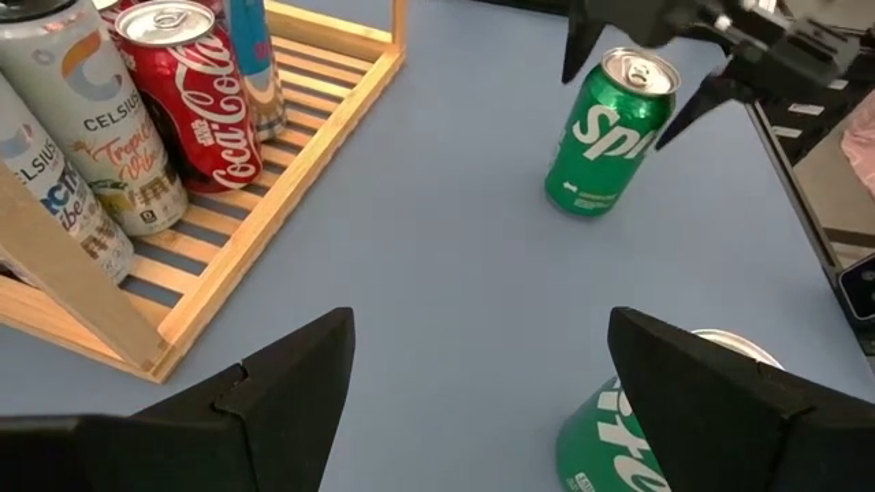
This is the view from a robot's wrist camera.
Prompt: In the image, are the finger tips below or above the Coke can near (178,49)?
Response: Below

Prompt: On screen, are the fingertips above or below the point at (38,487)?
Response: Above

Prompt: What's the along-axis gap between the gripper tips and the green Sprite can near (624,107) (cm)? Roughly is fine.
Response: 22 centimeters

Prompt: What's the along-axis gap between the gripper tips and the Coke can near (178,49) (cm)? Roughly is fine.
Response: 19 centimeters

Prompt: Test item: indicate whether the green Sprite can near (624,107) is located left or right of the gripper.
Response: Right

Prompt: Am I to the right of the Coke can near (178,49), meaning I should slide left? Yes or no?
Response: Yes

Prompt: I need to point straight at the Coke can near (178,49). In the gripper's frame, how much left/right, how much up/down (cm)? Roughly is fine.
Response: 17 centimeters left / 8 centimeters up

